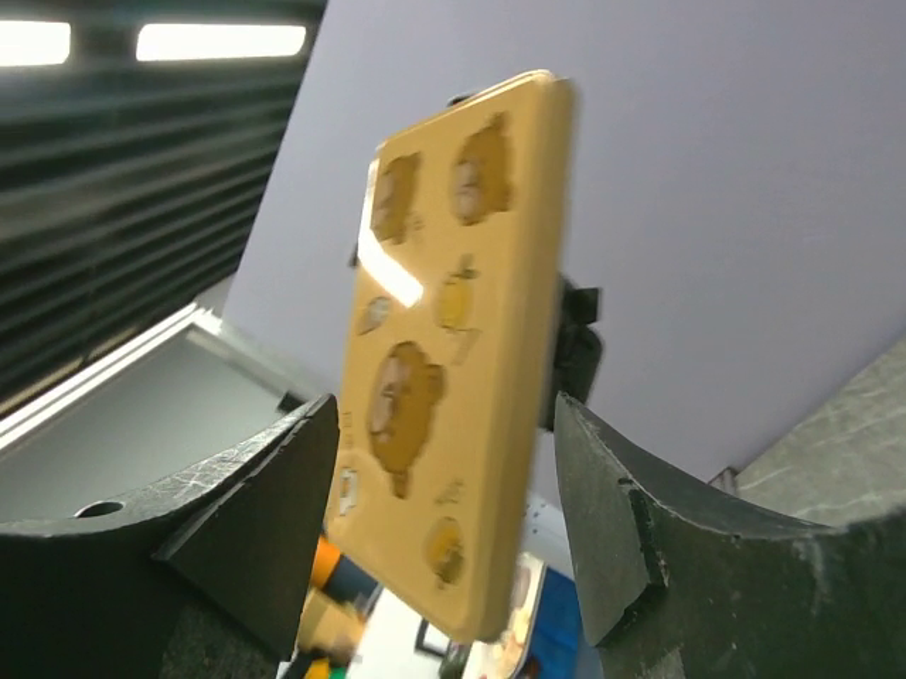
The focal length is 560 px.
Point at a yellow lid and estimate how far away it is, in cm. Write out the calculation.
Pixel: (457, 276)
Opposite edges: (418, 610), (477, 95)
Apparent size = sqrt((477 - 418)**2 + (610 - 95)**2) = 518 px
Actual size ~ 18.2 cm
Depth = focal length * actual size / apparent size = 560 * 18.2 / 518 = 19.7 cm
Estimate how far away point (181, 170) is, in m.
2.66
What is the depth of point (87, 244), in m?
2.42
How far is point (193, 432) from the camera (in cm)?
320.2
